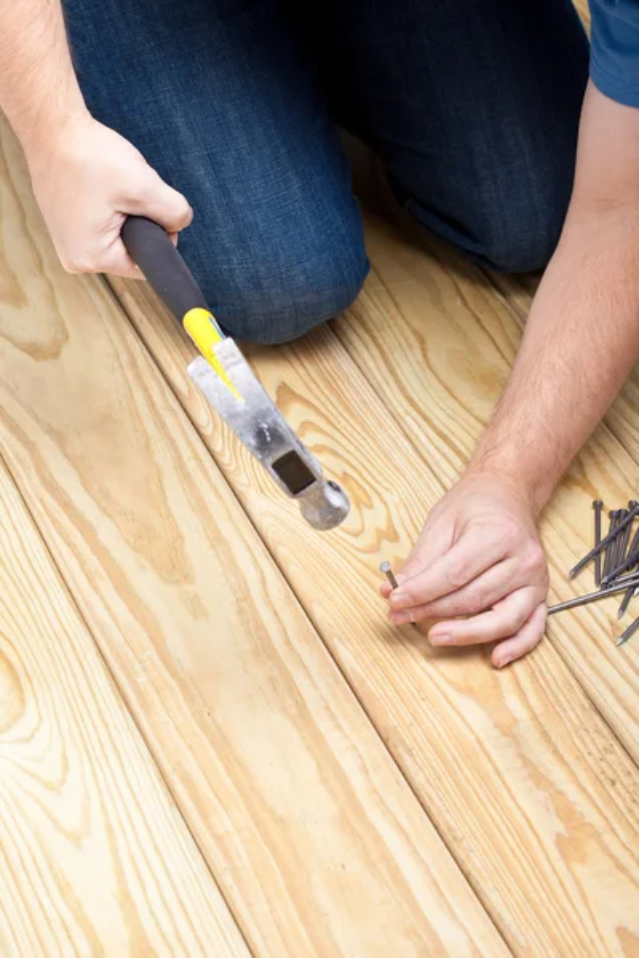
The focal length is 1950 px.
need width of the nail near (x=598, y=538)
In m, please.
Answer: 0.004 m.
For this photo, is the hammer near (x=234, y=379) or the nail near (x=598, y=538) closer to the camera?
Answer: The hammer.
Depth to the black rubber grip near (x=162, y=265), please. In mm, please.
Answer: 1234 mm.
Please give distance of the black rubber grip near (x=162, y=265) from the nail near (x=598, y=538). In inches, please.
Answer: 15.9 in.
